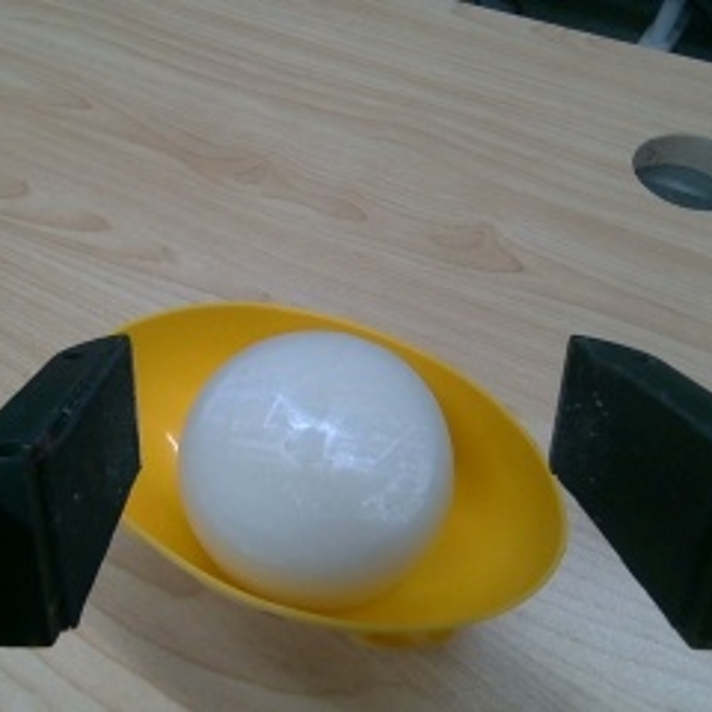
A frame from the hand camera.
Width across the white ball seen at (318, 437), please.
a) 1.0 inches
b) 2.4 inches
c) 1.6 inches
b
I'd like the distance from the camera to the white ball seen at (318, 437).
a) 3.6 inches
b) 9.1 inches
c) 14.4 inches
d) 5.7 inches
d
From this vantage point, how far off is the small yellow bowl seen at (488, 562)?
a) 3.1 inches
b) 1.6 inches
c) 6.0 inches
c
